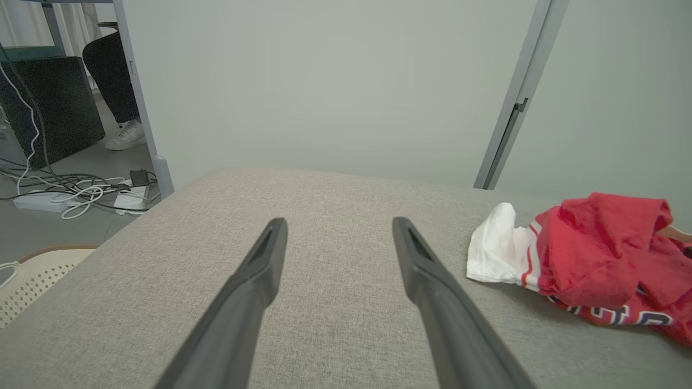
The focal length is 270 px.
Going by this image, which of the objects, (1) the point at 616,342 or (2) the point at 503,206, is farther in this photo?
(2) the point at 503,206

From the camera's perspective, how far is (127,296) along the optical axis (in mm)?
229

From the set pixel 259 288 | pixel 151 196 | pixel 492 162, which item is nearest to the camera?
pixel 259 288

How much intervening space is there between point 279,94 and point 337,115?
159mm

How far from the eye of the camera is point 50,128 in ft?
3.912

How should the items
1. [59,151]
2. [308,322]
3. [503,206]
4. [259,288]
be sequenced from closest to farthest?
[259,288]
[308,322]
[503,206]
[59,151]

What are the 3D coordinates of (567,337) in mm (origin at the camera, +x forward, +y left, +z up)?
(214, -184, -122)

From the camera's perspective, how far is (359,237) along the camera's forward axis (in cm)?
30.8

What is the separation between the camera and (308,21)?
2.014 feet

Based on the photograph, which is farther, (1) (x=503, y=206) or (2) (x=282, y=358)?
(1) (x=503, y=206)

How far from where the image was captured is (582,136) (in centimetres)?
68.8

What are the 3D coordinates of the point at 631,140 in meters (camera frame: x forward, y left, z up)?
(0.678, -0.760, 0.133)

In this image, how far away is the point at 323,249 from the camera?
0.288 meters

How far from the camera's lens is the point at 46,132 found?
118.1cm

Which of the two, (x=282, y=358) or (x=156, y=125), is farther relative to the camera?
(x=156, y=125)

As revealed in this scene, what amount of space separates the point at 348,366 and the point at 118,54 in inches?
60.83

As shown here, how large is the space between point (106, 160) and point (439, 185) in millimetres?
1646

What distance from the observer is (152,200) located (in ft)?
3.388

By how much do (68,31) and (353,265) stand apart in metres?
2.412

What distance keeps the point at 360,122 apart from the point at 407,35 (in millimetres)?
230

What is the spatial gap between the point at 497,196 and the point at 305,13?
1.852 ft

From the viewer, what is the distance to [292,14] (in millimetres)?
610

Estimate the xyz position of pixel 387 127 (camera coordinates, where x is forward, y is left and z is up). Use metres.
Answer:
(0.718, -0.112, 0.167)
